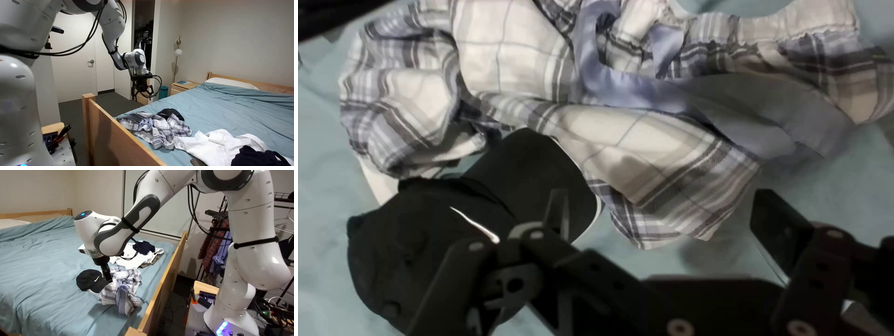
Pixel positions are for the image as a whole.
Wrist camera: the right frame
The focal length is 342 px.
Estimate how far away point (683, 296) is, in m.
0.089
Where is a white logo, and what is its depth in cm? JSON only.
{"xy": [477, 225], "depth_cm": 29.8}
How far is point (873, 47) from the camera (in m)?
0.218
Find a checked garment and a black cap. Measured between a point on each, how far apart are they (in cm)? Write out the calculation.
Checked garment: pixel (609, 117), depth ≈ 24.9 cm
Black cap: pixel (404, 243), depth ≈ 30.7 cm
Offset in the image plane ≈ 20.9 cm
Depth offset = 30.7 − 24.9 = 5.8 cm
Straight-line distance = √(offset in the image plane² + depth offset²) = √(20.9² + 5.8²) = 21.7 cm
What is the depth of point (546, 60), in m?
0.259
